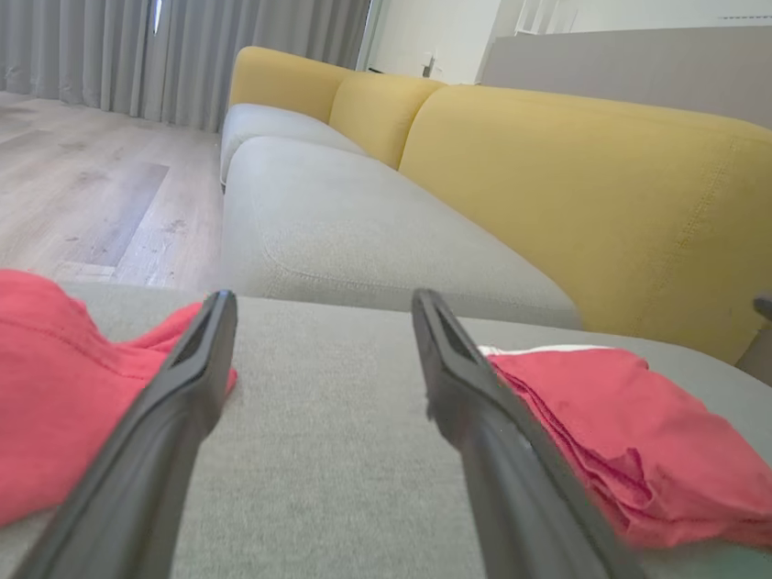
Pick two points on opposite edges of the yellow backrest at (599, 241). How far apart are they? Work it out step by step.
Real size ~ 40.8 cm
Edge pixels: (582, 318), (632, 104)
Size in pixels = sqrt((632 - 582)**2 + (318 - 104)**2) = 220 px
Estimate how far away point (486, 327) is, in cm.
46.7
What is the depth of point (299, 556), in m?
0.19
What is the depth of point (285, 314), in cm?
39.0
